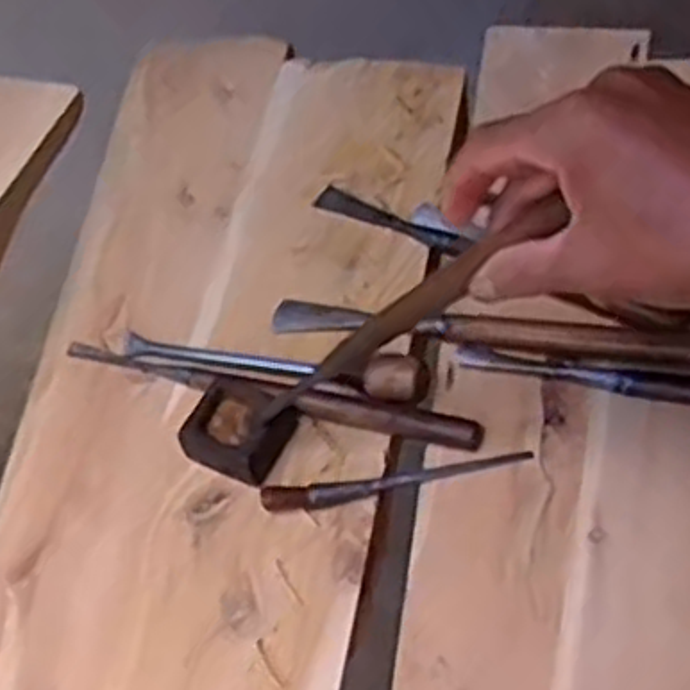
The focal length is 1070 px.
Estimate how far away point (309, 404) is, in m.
0.603
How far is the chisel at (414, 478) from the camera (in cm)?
57.6
